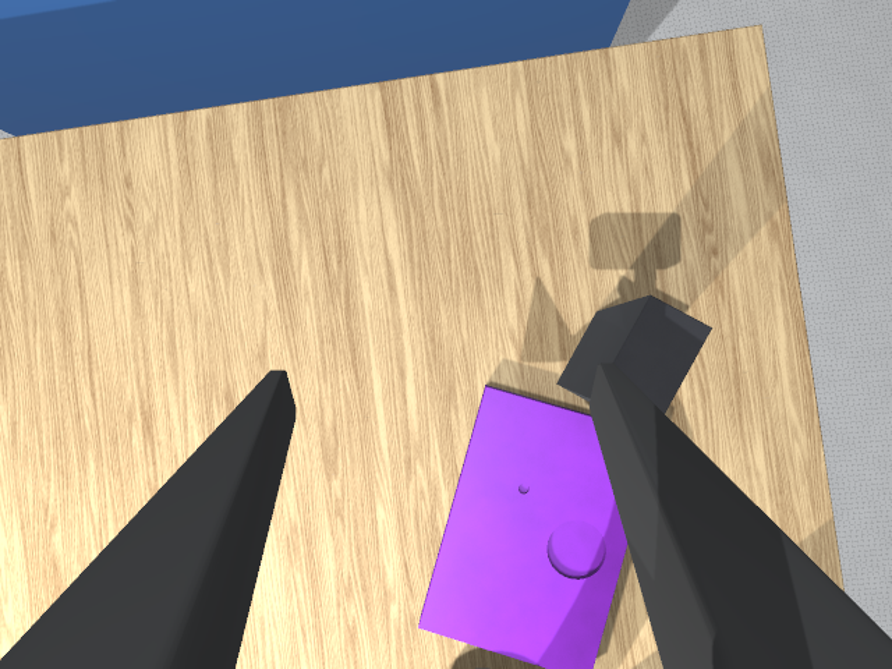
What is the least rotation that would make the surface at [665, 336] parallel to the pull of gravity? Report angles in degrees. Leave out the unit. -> 90
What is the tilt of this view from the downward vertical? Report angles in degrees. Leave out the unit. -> 3
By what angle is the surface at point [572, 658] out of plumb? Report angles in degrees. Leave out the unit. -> 90
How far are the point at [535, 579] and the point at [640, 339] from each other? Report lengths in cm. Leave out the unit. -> 24
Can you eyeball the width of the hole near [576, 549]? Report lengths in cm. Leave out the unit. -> 5
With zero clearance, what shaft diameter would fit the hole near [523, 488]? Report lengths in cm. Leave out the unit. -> 1
